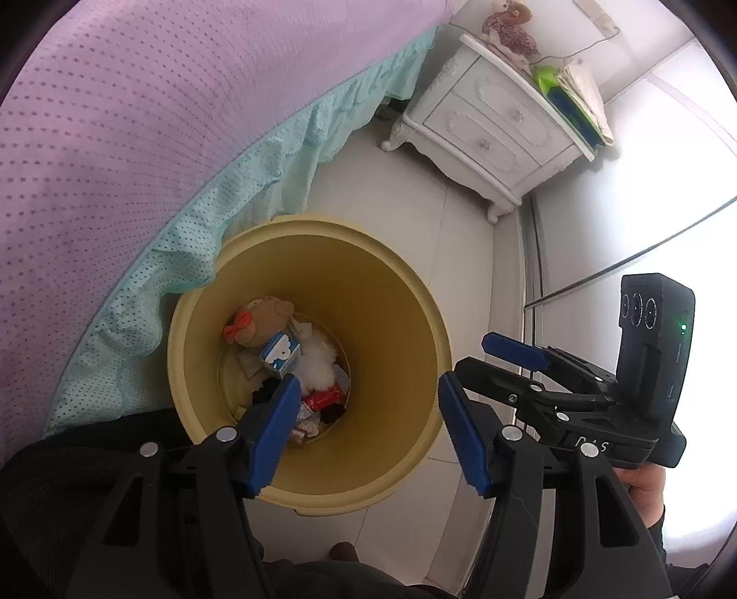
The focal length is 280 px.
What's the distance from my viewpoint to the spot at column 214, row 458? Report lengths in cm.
6.1
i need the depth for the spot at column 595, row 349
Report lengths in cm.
44.8
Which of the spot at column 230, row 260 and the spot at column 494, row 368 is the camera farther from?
spot at column 230, row 260
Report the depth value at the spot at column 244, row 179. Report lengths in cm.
21.3
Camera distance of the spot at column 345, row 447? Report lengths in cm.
36.7
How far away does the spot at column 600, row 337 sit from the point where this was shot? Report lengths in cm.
44.6
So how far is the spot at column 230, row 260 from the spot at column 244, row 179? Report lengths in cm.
7.7
